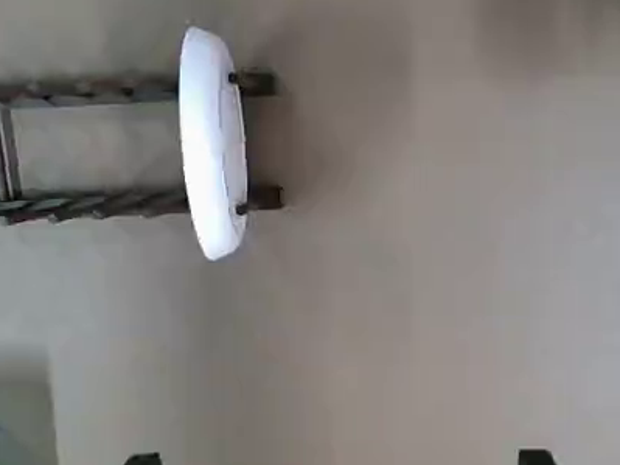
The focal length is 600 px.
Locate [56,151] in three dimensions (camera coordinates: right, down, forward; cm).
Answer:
(-24.6, -7.9, 62.1)

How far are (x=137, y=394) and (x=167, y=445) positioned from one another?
0.212 feet

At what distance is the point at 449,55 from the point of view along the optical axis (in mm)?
564

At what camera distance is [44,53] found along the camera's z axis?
60.5 centimetres

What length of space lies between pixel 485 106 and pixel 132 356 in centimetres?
44.0

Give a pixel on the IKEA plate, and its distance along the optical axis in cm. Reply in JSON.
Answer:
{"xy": [213, 165], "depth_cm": 42.7}

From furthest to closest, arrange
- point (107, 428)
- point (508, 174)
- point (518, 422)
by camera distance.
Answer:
point (107, 428)
point (518, 422)
point (508, 174)

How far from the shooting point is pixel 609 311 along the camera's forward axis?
0.587 metres

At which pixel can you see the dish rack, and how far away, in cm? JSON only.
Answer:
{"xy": [52, 148], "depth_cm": 62.0}

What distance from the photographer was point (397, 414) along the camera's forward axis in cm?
62.9

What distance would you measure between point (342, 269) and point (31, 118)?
1.101 feet

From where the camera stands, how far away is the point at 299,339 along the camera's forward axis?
0.626m

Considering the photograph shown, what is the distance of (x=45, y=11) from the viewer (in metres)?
0.598

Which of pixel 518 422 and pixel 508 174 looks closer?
pixel 508 174

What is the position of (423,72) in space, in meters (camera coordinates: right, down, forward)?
(0.109, -0.153, 0.570)

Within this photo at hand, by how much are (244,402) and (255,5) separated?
0.398 m

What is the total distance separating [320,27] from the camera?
1.881 ft

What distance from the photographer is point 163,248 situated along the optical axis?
625 mm

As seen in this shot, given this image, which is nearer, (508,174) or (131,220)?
(508,174)
